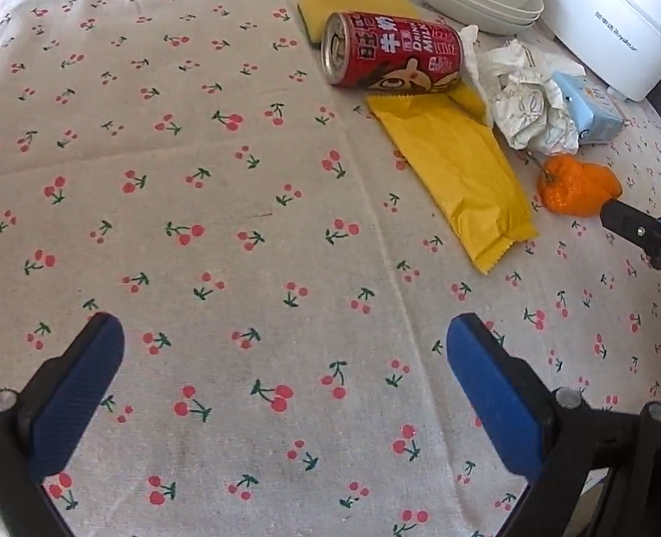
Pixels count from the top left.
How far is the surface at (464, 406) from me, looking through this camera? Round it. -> 18 cm.
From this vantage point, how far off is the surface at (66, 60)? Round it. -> 19 cm.
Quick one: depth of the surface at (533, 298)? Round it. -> 21 cm.
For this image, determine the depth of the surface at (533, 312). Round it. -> 21 cm.
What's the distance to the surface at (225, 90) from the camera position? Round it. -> 21 cm.
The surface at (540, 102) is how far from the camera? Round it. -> 19 cm.
